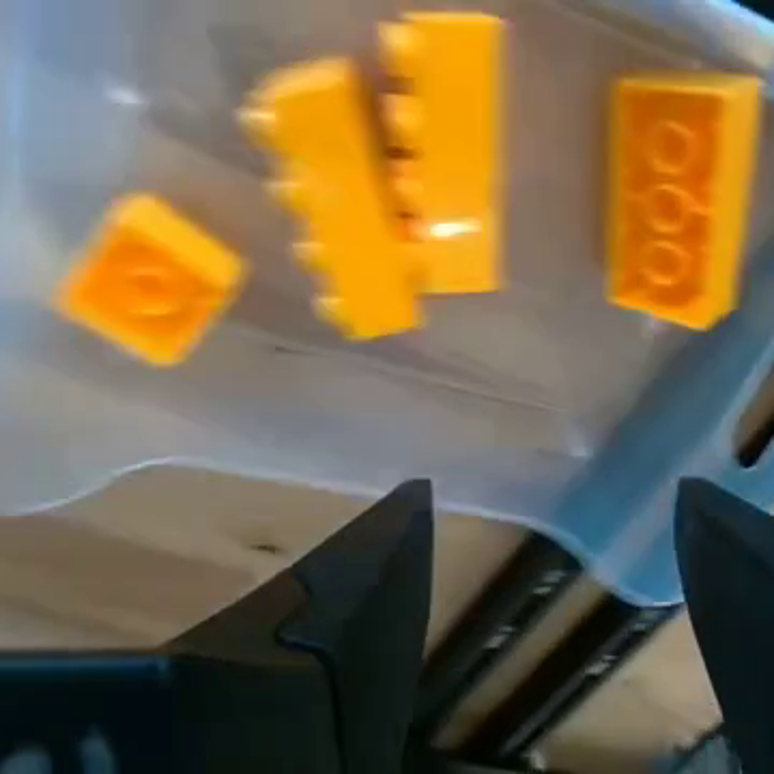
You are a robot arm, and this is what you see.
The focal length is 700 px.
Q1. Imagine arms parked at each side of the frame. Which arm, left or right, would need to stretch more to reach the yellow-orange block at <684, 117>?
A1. left

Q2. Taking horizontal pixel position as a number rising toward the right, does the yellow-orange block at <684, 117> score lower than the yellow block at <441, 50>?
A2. no

